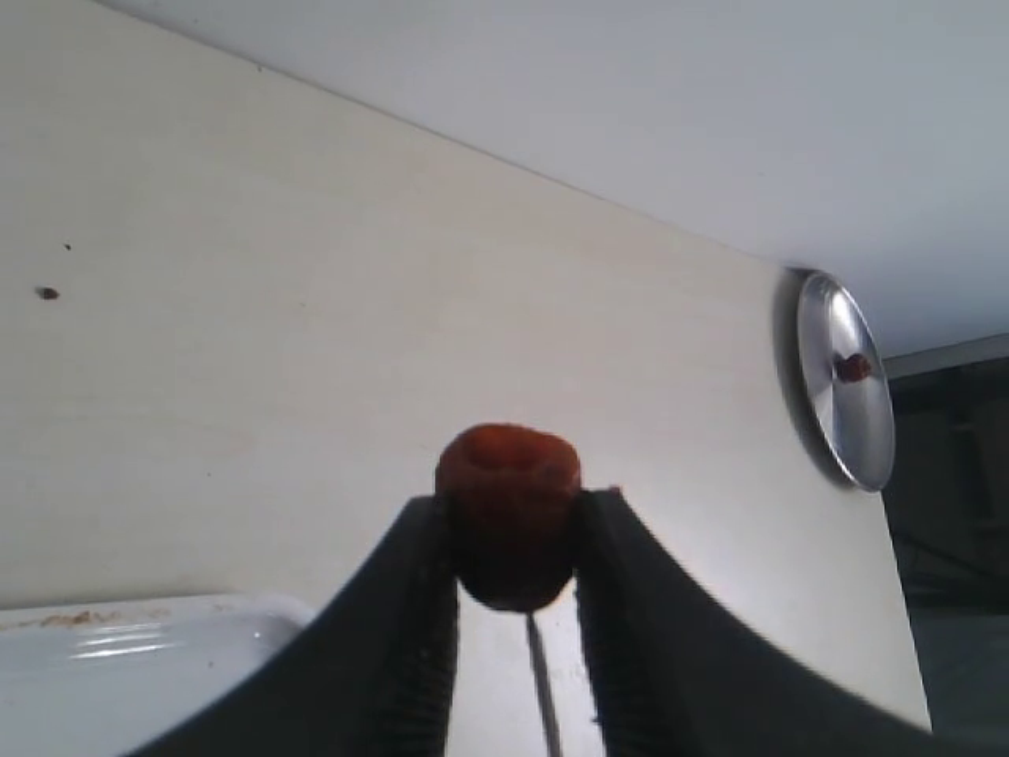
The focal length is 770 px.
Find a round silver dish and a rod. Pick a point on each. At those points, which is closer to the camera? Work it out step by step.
Round silver dish: pixel (845, 404), depth ≈ 75.5 cm
Rod: pixel (541, 680), depth ≈ 36.5 cm
Compare the depths: 36.5 < 75.5
Answer: rod
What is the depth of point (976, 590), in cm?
205.5
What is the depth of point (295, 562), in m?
0.287
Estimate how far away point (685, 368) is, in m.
0.547
